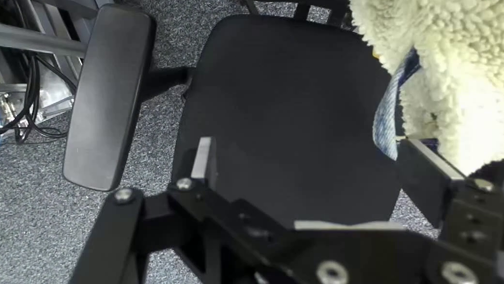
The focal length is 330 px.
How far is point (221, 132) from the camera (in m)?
0.669
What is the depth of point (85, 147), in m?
0.426
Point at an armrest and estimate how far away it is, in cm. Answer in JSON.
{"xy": [118, 56], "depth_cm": 41.4}
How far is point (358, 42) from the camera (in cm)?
64.5
